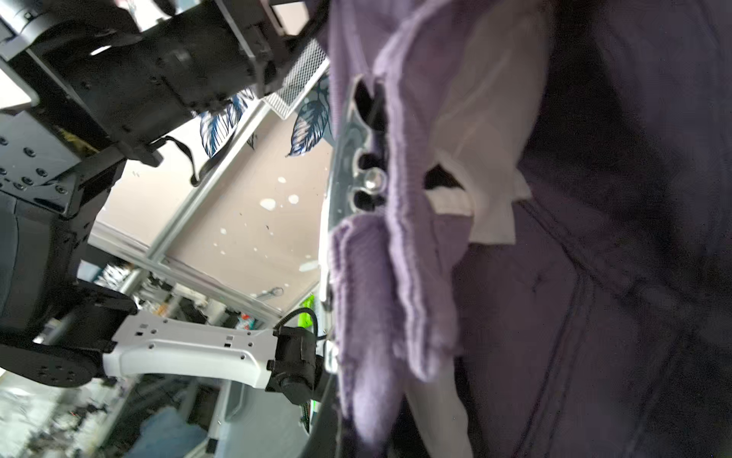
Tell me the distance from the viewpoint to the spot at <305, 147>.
56.5 cm
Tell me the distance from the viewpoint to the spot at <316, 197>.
62.8 cm
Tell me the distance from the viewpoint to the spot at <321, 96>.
51.7 cm
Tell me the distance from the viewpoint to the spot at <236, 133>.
51.1 cm
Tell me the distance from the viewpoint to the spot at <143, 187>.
56.0 cm
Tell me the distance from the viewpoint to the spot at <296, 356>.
39.0 cm
